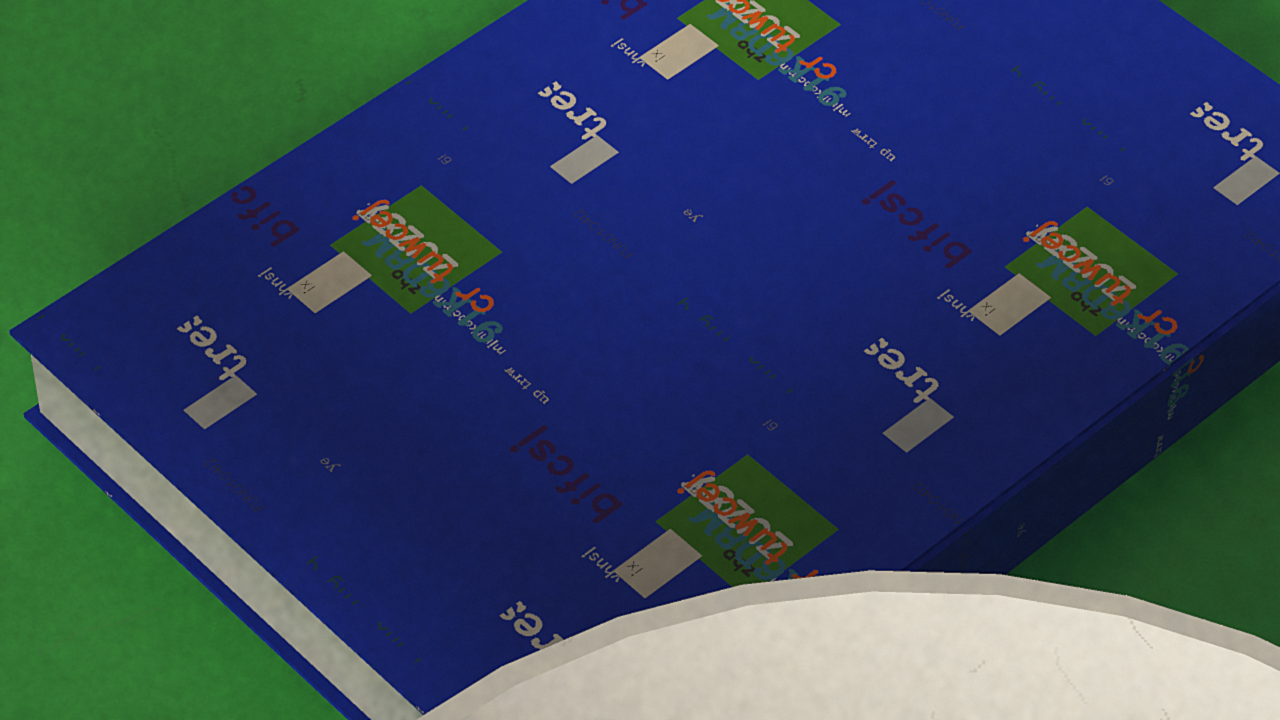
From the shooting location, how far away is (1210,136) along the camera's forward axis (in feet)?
1.970

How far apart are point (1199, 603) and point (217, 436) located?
0.467 feet

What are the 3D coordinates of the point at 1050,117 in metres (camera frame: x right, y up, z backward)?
(0.063, 0.037, -0.603)

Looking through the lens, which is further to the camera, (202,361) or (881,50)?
(881,50)

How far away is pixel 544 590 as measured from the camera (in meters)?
0.544

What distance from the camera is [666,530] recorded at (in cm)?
55.1

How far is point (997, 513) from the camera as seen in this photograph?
55.6 centimetres

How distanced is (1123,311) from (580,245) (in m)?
0.080

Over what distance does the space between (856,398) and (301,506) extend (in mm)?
81

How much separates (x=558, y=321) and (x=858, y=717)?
0.124 metres

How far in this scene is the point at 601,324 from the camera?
57.5cm

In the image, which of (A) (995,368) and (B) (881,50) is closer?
(A) (995,368)

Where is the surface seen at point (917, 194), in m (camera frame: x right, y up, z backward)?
(0.042, 0.025, -0.592)

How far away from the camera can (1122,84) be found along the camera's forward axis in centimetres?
60.8

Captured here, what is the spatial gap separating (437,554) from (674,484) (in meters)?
0.035

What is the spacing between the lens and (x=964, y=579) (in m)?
0.451

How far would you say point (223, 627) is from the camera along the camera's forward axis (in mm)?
564

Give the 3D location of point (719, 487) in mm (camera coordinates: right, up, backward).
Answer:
(11, -18, -556)

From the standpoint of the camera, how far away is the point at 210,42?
640 millimetres

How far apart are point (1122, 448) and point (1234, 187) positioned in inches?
1.87
